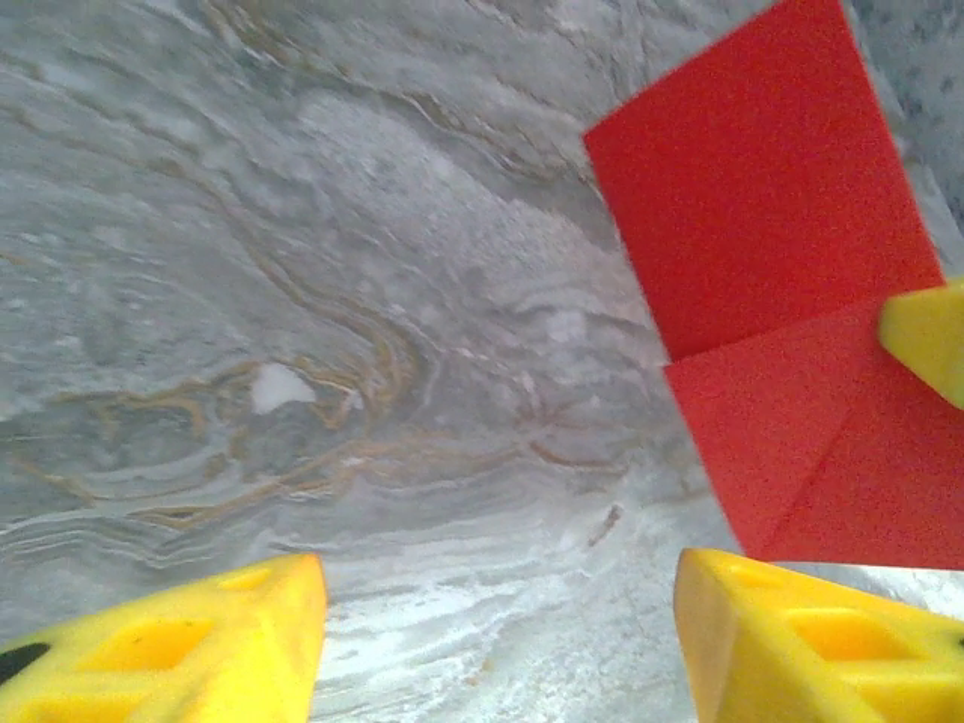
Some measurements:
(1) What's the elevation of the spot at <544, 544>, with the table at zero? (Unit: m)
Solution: 0.000
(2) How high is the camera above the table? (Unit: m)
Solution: 0.217
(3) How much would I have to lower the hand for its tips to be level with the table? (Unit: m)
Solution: 0.129
